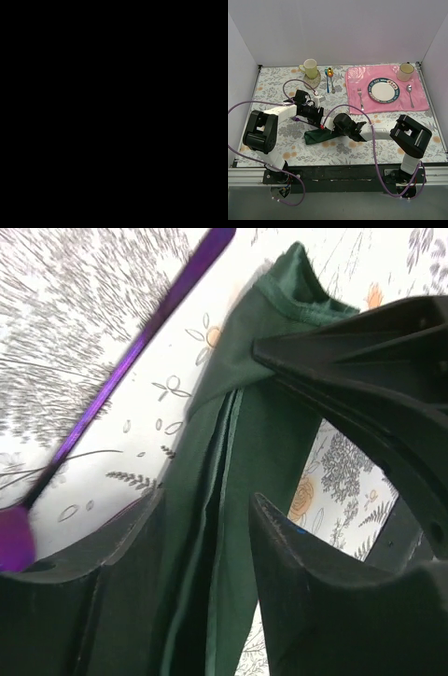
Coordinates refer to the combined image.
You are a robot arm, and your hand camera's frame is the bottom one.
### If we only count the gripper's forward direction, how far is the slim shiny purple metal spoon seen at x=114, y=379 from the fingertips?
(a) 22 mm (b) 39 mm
b

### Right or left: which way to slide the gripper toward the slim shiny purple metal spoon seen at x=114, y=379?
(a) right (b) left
b

